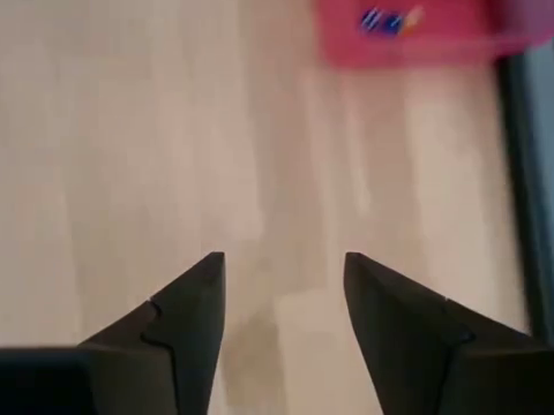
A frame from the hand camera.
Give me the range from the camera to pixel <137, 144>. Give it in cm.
about 27.3 cm
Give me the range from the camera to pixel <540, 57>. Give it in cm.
about 37.0 cm
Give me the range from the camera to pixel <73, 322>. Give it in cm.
about 25.4 cm
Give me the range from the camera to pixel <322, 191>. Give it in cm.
about 31.3 cm
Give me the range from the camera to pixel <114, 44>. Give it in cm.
about 27.1 cm
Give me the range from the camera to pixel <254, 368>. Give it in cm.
about 28.8 cm
